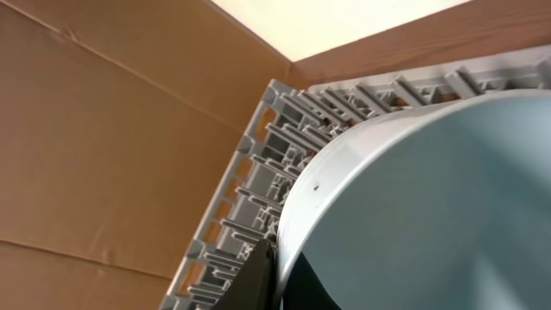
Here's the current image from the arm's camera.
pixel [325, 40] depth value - 56.2 cm.
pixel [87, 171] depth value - 54.4 cm.
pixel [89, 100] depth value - 53.3 cm.
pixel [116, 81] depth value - 54.9 cm.
